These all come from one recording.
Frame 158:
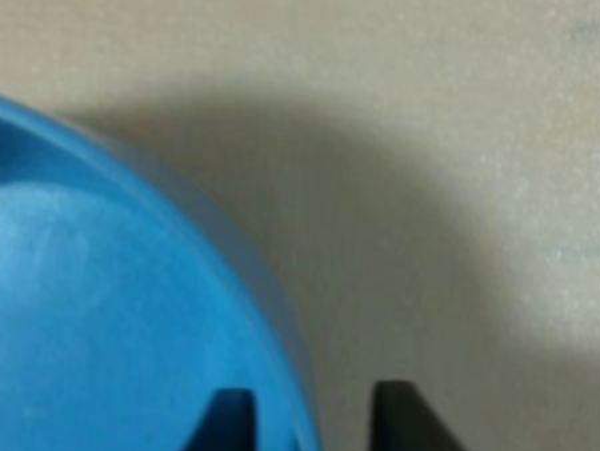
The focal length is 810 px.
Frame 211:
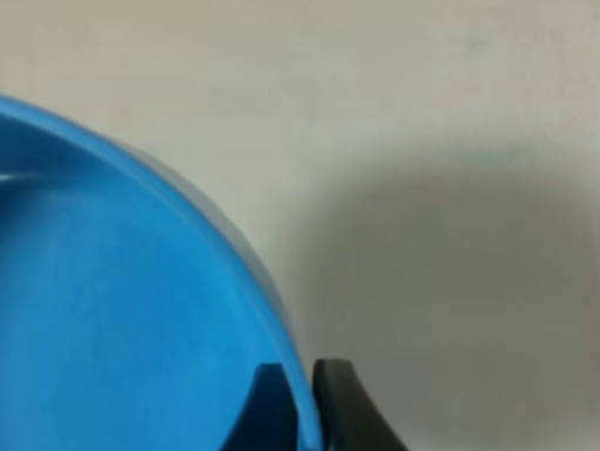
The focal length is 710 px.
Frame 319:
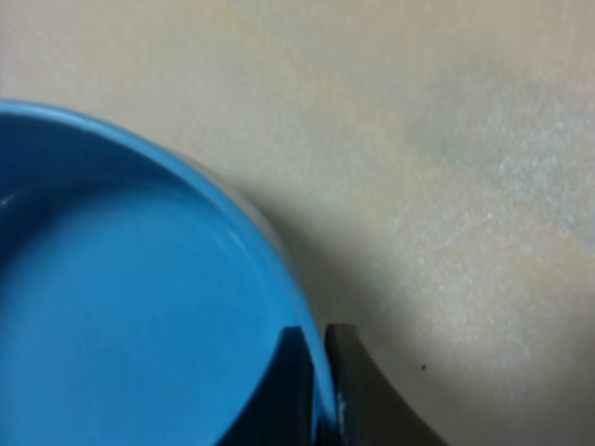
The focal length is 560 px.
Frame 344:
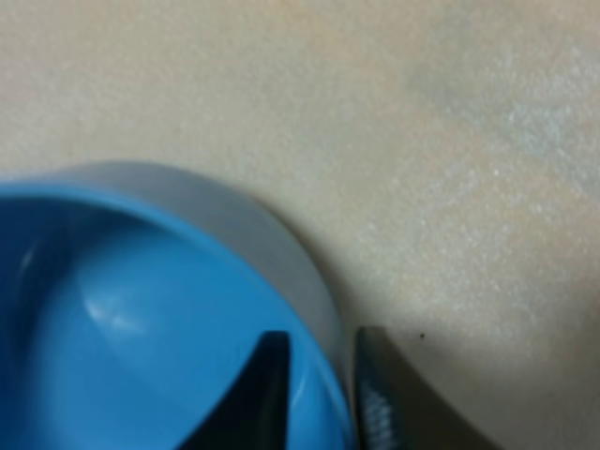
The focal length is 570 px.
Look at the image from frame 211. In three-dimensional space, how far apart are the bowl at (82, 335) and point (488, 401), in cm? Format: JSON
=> {"estimate_cm": 16.3}
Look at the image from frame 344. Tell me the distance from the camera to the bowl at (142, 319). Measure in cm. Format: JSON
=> {"estimate_cm": 16.0}
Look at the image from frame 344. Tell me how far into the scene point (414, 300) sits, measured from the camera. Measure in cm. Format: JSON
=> {"estimate_cm": 15.4}
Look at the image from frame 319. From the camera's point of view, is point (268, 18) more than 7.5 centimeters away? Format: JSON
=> {"estimate": true}
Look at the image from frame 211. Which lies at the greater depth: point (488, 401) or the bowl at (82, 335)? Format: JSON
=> {"estimate": "point (488, 401)"}
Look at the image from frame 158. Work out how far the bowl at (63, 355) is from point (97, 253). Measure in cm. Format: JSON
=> {"estimate_cm": 2.0}
